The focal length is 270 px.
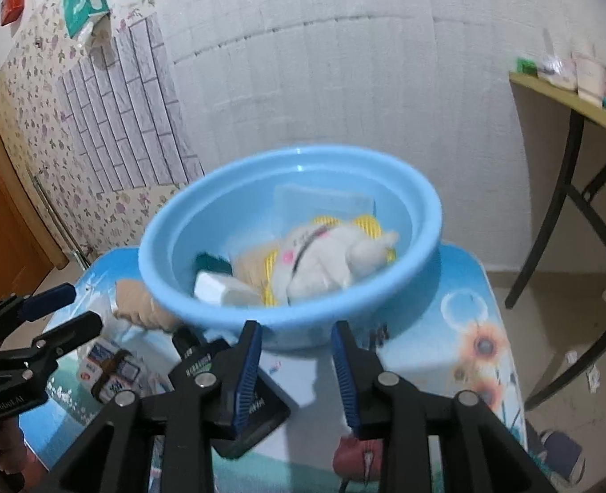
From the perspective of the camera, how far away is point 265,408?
0.155m

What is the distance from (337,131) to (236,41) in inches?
14.07

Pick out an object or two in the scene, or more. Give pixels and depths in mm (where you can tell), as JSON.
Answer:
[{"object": "white plush toy", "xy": [331, 259], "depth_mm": 162}, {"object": "white charger", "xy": [224, 290]}, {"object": "black tube", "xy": [193, 348], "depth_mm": 200}, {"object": "blue basin", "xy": [428, 228], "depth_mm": 164}, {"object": "black booklet", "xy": [255, 406]}]

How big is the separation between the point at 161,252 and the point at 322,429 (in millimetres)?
189

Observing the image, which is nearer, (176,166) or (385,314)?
(385,314)

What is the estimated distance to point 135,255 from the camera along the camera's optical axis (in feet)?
1.219

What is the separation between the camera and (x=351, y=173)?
295 millimetres

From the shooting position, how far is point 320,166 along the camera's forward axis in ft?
1.025

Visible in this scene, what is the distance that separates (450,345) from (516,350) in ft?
2.530

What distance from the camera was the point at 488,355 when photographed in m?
0.174

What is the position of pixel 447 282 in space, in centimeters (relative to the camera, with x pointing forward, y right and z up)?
(24.4, 14.4, -3.5)

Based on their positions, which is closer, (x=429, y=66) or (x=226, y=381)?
(x=226, y=381)

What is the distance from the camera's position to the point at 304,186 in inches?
12.66

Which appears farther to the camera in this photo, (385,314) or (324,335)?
(385,314)

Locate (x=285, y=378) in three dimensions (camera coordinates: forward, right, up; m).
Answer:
(0.194, -0.014, -0.103)

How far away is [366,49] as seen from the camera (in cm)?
49.1

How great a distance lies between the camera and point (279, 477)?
0.431 feet

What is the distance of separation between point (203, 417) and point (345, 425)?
0.138 meters
